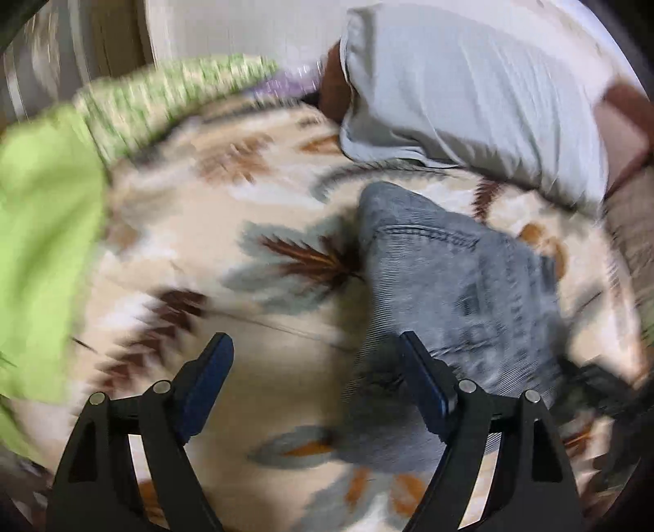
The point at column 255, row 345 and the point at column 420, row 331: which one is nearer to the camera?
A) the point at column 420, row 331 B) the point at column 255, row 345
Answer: A
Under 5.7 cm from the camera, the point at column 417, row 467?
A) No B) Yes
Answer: A
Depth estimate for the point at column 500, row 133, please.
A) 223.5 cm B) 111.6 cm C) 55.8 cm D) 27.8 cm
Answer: D
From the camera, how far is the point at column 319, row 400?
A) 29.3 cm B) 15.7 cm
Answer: B
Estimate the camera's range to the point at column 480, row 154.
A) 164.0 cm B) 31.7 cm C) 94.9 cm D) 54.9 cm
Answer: B
